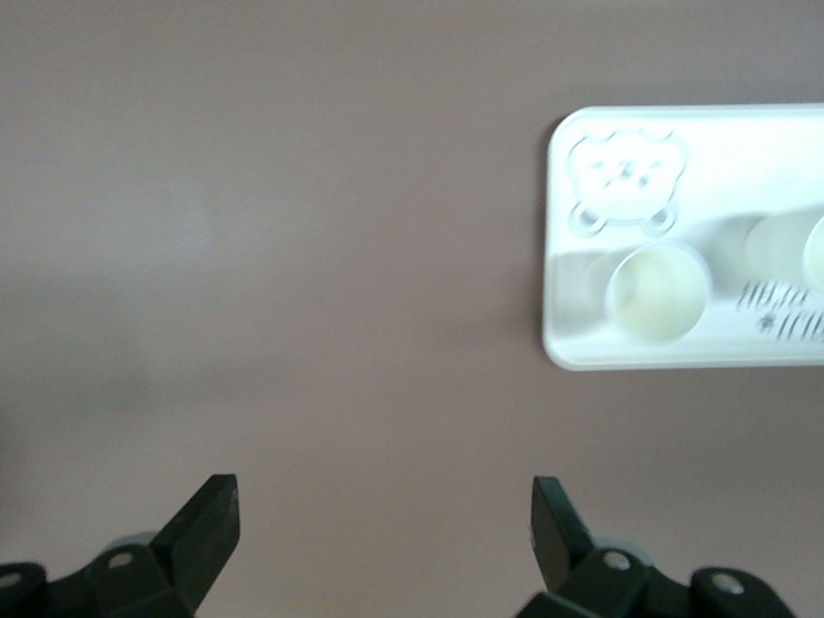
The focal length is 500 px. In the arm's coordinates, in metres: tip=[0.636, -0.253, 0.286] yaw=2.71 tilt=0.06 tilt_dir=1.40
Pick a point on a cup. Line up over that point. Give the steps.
Cup: pixel (786, 243)
Where the gripper would land: (399, 336)
Offset right in the image ~ 0.302 m
Offset up in the image ~ 0.078 m
Image right, in the arm's axes = (cos(yaw), sin(yaw)) = (cos(2.71), sin(2.71)) = (-0.908, 0.418)
Image up, in the arm's axes = (-sin(yaw), cos(yaw)) = (-0.418, -0.908)
Move = offset right * image right + offset up * image up = 0.302 * (-0.908, 0.418) + 0.078 * (-0.418, -0.908) = (-0.307, 0.055) m
Goal = tip + move = (0.636, -0.253) + (-0.307, 0.055) = (0.329, -0.198) m
Distance to move = sqrt((-0.307)**2 + 0.055**2) = 0.312 m
Lined up to begin with (within 0.02 m)? 0.312 >= 0.02, so no
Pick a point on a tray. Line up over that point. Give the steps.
Tray: pixel (704, 170)
Where the gripper would land: (399, 336)
Offset right in the image ~ 0.267 m
Offset up in the image ~ 0.140 m
Image right, in the arm's axes = (cos(yaw), sin(yaw)) = (cos(2.71), sin(2.71)) = (-0.908, 0.418)
Image up, in the arm's axes = (-sin(yaw), cos(yaw)) = (-0.418, -0.908)
Move = offset right * image right + offset up * image up = 0.267 * (-0.908, 0.418) + 0.140 * (-0.418, -0.908) = (-0.301, -0.016) m
Goal = tip + move = (0.636, -0.253) + (-0.301, -0.016) = (0.335, -0.269) m
Distance to move = sqrt((-0.301)**2 + (-0.016)**2) = 0.301 m
Lined up to begin with (within 0.02 m)? 0.301 >= 0.02, so no
